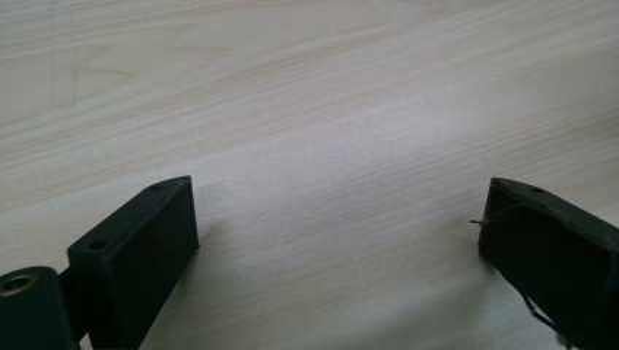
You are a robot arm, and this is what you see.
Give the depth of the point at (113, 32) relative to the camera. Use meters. Estimated at 0.147m.
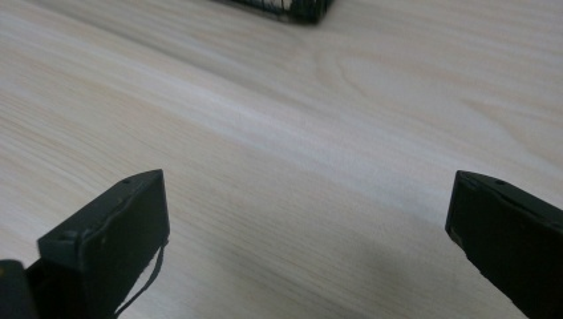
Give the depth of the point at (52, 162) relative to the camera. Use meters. Estimated at 0.140m.
